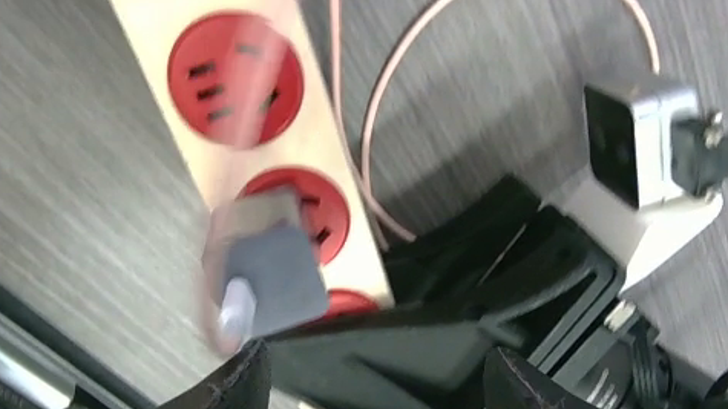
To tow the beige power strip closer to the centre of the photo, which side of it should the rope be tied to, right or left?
Right

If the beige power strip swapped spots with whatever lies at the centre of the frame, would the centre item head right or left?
Left

